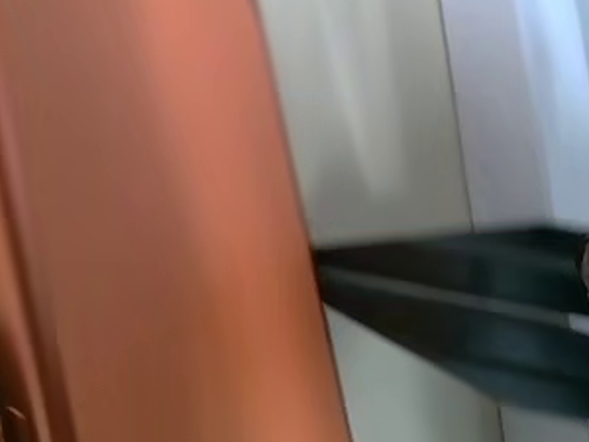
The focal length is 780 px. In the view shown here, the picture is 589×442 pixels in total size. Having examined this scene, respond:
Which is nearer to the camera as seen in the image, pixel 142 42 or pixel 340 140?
pixel 142 42

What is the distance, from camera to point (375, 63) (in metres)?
0.199

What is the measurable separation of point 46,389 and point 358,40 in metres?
0.146

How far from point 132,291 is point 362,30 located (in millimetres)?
132

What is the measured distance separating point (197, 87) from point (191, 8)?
0.013 metres

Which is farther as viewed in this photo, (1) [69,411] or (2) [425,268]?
(2) [425,268]

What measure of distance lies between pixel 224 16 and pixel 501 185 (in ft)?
0.351

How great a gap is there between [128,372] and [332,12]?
5.19 inches

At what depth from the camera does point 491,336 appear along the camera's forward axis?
134mm

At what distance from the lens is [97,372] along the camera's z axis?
2.90 inches

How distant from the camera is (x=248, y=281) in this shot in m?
0.116

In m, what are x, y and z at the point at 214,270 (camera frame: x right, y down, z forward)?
(-0.011, 0.007, 0.107)

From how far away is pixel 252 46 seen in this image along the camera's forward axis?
13.4cm

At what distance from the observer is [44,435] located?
68 mm

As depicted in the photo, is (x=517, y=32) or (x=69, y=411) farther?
(x=517, y=32)

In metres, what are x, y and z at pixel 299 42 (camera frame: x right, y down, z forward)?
(0.001, -0.041, 0.178)

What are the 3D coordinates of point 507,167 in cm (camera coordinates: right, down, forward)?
(5.6, -1.4, 20.6)

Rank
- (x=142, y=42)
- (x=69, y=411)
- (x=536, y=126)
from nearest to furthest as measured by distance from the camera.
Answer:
(x=69, y=411)
(x=142, y=42)
(x=536, y=126)

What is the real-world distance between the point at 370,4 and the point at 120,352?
0.475 feet

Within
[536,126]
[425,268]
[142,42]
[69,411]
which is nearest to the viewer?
[69,411]

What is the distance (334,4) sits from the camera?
0.622 ft

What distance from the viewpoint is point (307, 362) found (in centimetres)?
12.8

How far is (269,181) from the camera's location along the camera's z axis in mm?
130
